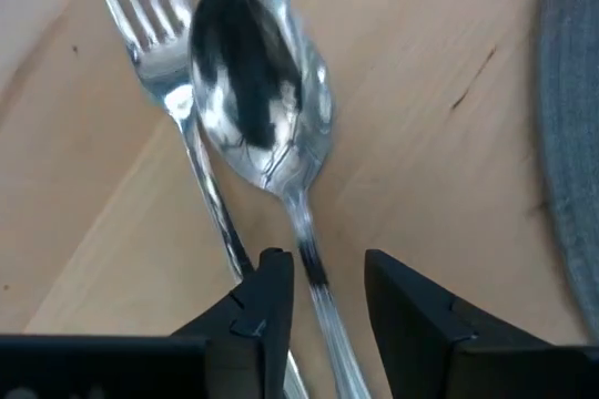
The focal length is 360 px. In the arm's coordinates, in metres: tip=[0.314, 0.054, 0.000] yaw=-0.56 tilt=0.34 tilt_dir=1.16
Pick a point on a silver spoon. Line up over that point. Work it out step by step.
Silver spoon: pixel (257, 67)
Going straight down, the gripper lands at: (317, 258)
Error right in the picture ≈ -0.017 m
Error up in the picture ≈ 0.060 m
Picture right, in the arm's axes = (cos(yaw), sin(yaw)) = (cos(-0.56), sin(-0.56)) = (0.847, -0.531)
Picture up, in the arm's axes = (-sin(yaw), cos(yaw)) = (0.531, 0.847)
Move = error right × picture right + error up × picture up = -0.017 × (0.847, -0.531) + 0.060 × (0.531, 0.847) = (0.017, 0.060) m
New position = tip + move = (0.314, 0.054) + (0.017, 0.060) = (0.331, 0.114) m
Length of the move = √(0.017² + 0.060²) = 0.062 m
Lined up to begin with (within 0.02 m)? 0.062 ≥ 0.02, so no
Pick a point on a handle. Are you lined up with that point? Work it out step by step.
Handle: pixel (330, 319)
Going straight down, the gripper lands at: (317, 258)
Error right in the picture ≈ 0.005 m
Error up in the picture ≈ -0.022 m
Picture right, in the arm's axes = (cos(yaw), sin(yaw)) = (cos(-0.56), sin(-0.56)) = (0.847, -0.531)
Picture up, in the arm's axes = (-sin(yaw), cos(yaw)) = (0.531, 0.847)
Move = error right × picture right + error up × picture up = 0.005 × (0.847, -0.531) + (-0.022) × (0.531, 0.847) = (-0.007, -0.021) m
New position = tip + move = (0.314, 0.054) + (-0.007, -0.021) = (0.307, 0.033) m
Length of the move = √((-0.007)² + (-0.021)²) = 0.022 m
Lined up (within 0.02 m)? 0.022 ≥ 0.02, so no
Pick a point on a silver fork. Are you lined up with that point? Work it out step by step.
Silver fork: pixel (160, 55)
Going straight down, the gripper lands at: (317, 258)
Error right in the picture ≈ -0.051 m
Error up in the picture ≈ 0.068 m
Picture right, in the arm's axes = (cos(yaw), sin(yaw)) = (cos(-0.56), sin(-0.56)) = (0.847, -0.531)
Picture up, in the arm's axes = (-sin(yaw), cos(yaw)) = (0.531, 0.847)
Move = error right × picture right + error up × picture up = -0.051 × (0.847, -0.531) + 0.068 × (0.531, 0.847) = (-0.007, 0.085) m
New position = tip + move = (0.314, 0.054) + (-0.007, 0.085) = (0.307, 0.139) m
Length of the move = √((-0.007)² + 0.085²) = 0.085 m
Lined up (within 0.02 m)? 0.085 ≥ 0.02, so no
